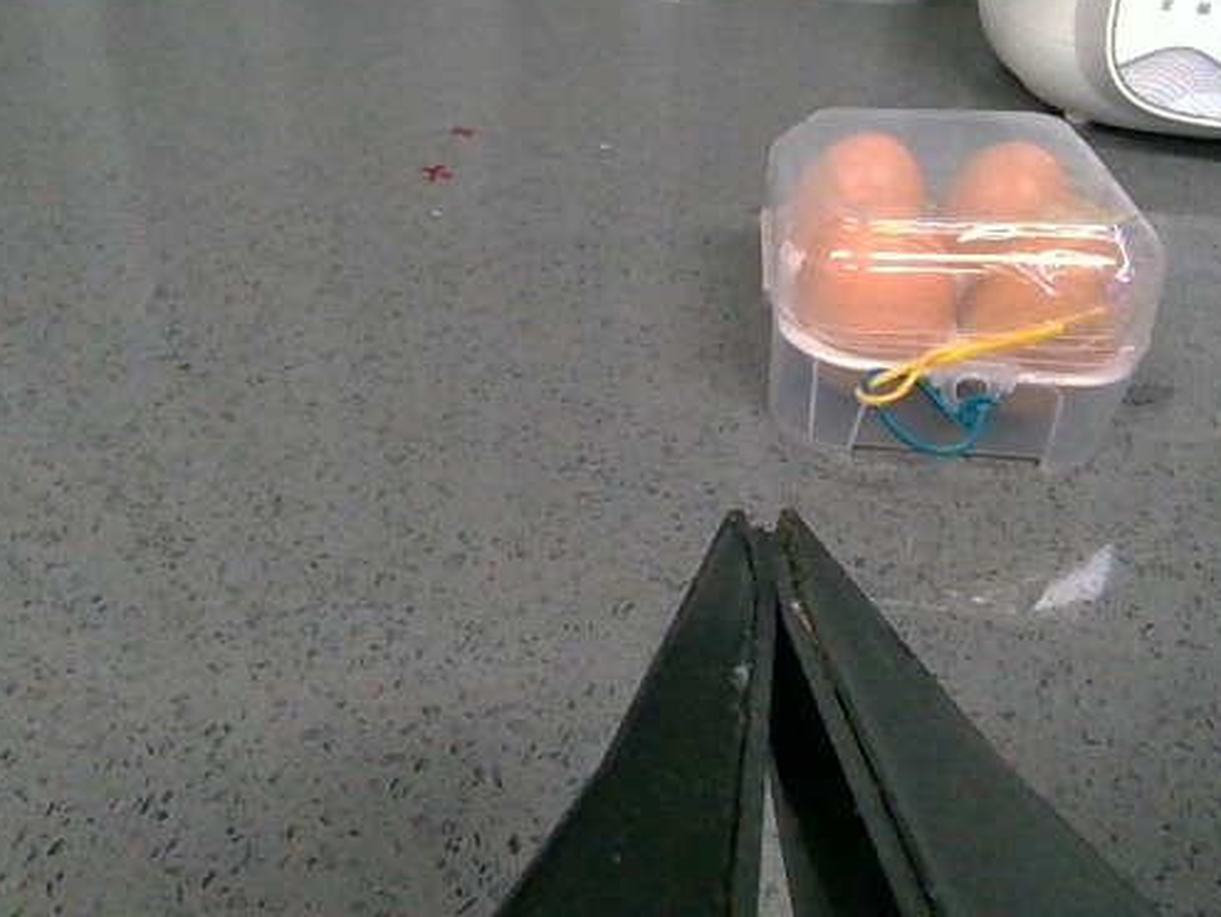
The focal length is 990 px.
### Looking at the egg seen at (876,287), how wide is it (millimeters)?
Around 41 millimetres.

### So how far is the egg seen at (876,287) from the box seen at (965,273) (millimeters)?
Around 23 millimetres.

